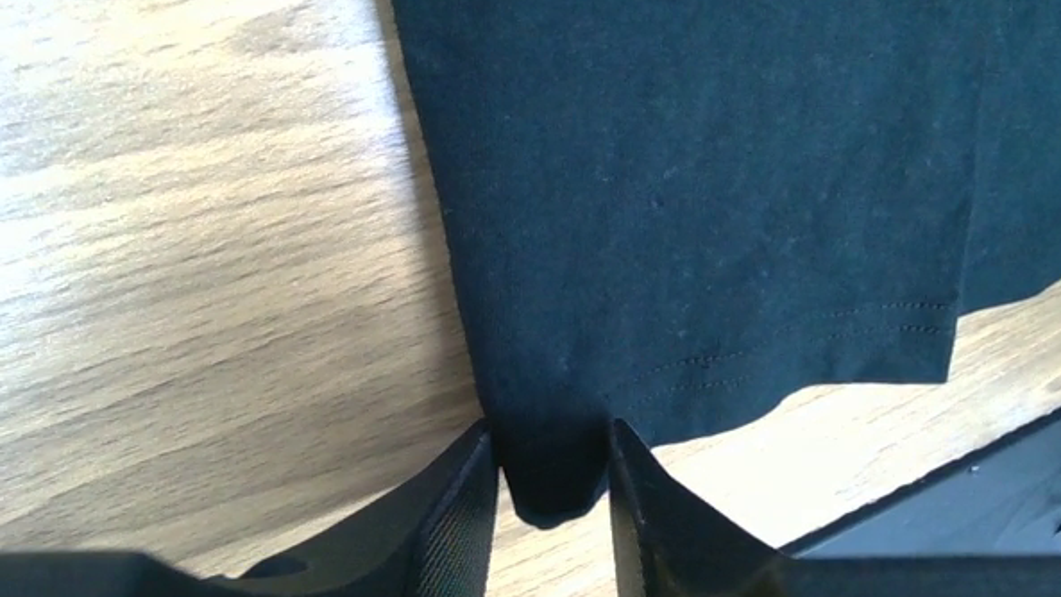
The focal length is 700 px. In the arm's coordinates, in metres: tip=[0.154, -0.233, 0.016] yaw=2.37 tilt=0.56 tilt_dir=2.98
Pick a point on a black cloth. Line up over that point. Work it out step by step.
Black cloth: pixel (741, 145)
Spot straight below the gripper: (547, 434)
Gap right in the picture ≈ 0.044 m
Gap up in the picture ≈ 0.055 m
Picture right, in the arm's axes = (cos(yaw), sin(yaw)) = (cos(2.37), sin(2.37)) = (-0.717, 0.697)
Picture up, in the arm's axes = (-sin(yaw), cos(yaw)) = (-0.697, -0.717)
Move = gap right × picture right + gap up × picture up = 0.044 × (-0.717, 0.697) + 0.055 × (-0.697, -0.717) = (-0.070, -0.009) m
New position = tip + move = (0.154, -0.233) + (-0.070, -0.009) = (0.084, -0.242) m
Length of the move = √((-0.070)² + (-0.009)²) = 0.071 m
Lined up before the move (within 0.02 m)? 0.071 ≥ 0.02, so no
